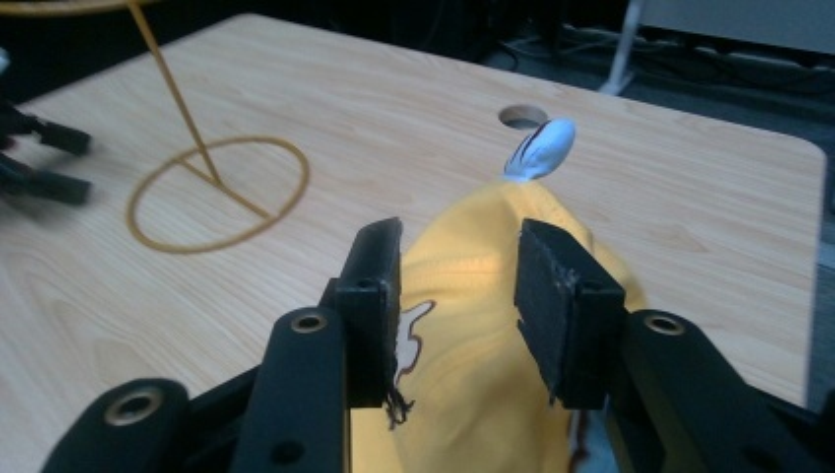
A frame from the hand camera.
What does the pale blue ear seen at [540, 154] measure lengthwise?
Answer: Approximately 3.5 centimeters.
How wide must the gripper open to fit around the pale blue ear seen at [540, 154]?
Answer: Approximately 1.6 centimeters.
